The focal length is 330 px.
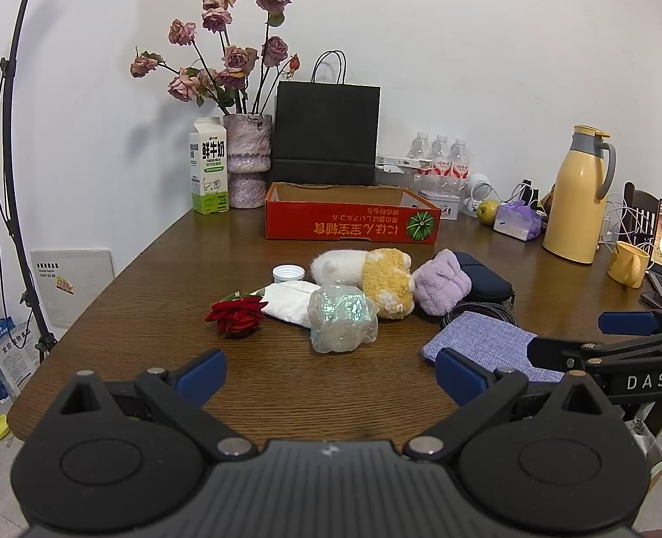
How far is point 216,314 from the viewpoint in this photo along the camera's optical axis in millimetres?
285

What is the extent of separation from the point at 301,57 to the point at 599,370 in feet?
3.06

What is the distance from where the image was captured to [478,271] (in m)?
0.42

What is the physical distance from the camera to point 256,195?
80.4 centimetres

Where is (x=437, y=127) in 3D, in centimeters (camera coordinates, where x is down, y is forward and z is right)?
(-41.6, 86.9, 31.3)

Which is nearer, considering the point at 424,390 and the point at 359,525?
the point at 359,525

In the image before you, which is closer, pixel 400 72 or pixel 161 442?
pixel 161 442

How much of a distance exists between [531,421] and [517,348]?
24.8cm

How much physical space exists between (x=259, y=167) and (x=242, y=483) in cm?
79.1

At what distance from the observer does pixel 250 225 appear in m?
0.67

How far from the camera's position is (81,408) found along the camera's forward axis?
69 millimetres

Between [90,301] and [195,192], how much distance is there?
2.212 feet

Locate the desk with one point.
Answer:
(158,293)

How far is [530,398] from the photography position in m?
0.08

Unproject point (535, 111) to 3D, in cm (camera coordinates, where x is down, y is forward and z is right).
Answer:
(-53.3, 85.4, 68.9)

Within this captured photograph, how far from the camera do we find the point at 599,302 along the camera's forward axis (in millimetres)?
418

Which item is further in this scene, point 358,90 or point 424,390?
point 358,90

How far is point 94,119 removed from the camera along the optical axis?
0.75m
